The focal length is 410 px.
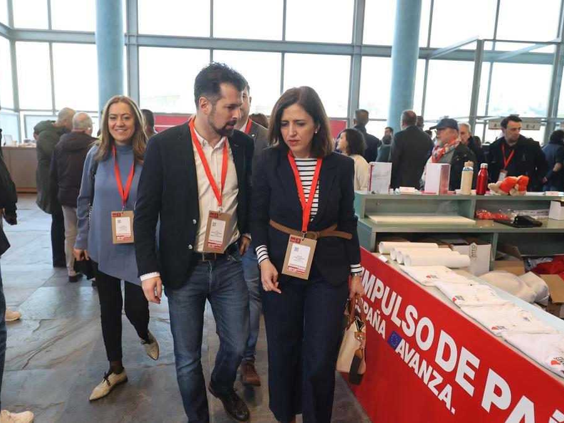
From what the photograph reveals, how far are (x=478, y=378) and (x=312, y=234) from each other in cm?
79

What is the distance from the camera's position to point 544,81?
28.5ft

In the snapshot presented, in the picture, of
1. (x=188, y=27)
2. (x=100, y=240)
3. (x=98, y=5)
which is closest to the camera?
(x=100, y=240)

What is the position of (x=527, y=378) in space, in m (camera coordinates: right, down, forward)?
(0.76, 0.52, 1.32)

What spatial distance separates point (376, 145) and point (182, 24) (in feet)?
23.4

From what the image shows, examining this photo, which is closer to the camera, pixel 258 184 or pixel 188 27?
pixel 258 184

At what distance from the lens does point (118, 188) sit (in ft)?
6.89

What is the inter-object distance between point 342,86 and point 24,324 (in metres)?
10.4

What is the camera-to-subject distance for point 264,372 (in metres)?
2.60

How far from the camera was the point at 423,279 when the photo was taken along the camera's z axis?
6.63 ft

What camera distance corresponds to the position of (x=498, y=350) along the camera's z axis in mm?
1448

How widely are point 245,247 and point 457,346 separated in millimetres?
963

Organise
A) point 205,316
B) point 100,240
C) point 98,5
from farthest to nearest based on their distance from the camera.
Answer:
point 98,5 → point 205,316 → point 100,240

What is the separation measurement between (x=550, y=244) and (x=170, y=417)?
3212mm

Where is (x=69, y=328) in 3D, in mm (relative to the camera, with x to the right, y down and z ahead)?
(-1667, 913, 3069)

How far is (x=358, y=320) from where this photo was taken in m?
1.84

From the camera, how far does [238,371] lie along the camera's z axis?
2.55 meters

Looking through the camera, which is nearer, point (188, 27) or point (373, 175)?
point (373, 175)

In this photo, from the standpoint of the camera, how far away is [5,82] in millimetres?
10595

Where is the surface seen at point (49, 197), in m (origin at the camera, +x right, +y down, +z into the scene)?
(-2.41, -0.15, 4.05)

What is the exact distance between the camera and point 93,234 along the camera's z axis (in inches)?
84.4

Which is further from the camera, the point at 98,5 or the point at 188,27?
the point at 188,27

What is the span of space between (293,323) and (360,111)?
460 cm
